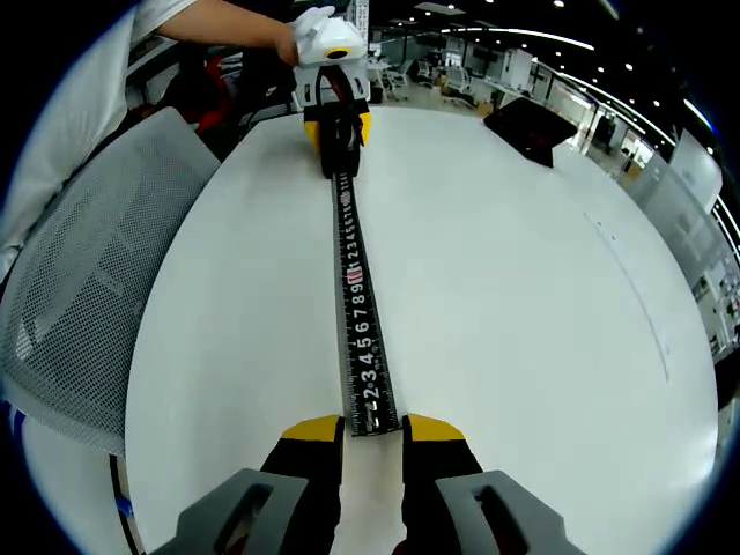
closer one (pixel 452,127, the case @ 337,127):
The case @ 337,127.
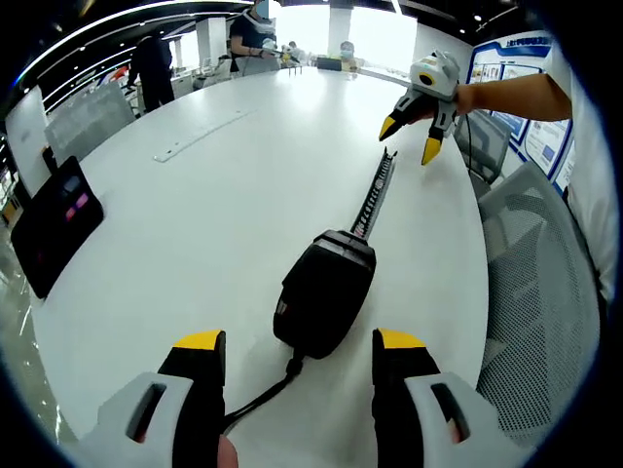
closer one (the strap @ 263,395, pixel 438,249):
The strap @ 263,395.
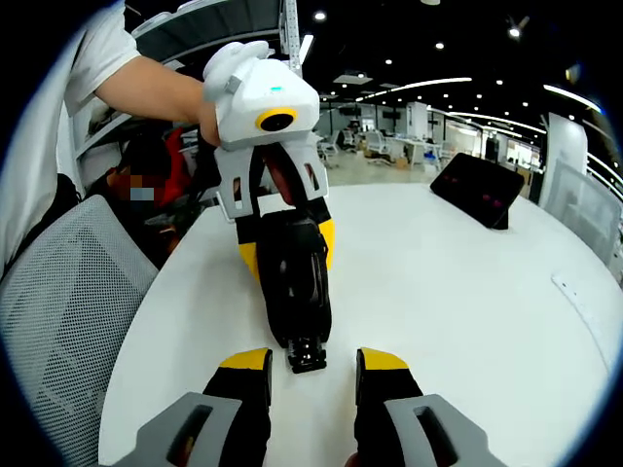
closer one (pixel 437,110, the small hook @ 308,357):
The small hook @ 308,357.
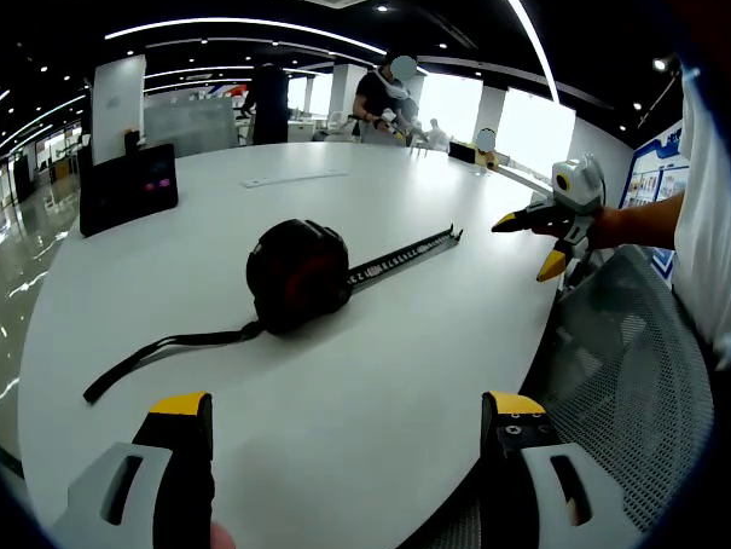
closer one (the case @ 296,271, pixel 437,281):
The case @ 296,271.
